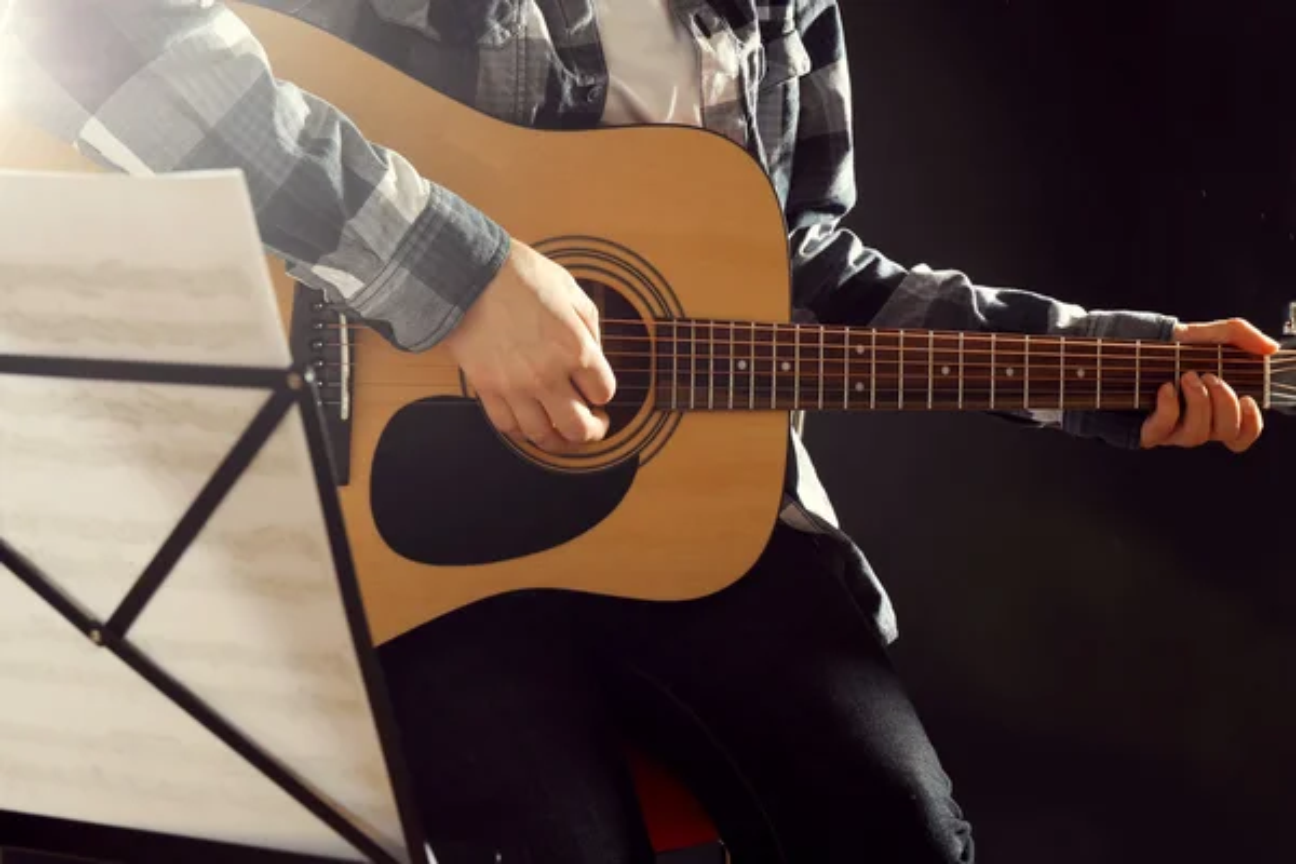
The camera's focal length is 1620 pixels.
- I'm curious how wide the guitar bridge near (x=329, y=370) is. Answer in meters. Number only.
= 0.038
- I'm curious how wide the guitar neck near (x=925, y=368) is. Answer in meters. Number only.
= 0.055
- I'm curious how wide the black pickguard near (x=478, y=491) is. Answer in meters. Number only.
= 0.101
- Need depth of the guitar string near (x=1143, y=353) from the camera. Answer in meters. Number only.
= 1.289
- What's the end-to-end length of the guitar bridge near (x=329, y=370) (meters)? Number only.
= 0.130
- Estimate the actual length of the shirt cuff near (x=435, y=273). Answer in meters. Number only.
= 0.094
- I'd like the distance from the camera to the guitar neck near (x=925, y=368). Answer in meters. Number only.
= 1.208
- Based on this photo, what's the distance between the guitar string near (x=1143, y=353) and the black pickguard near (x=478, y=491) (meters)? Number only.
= 0.551
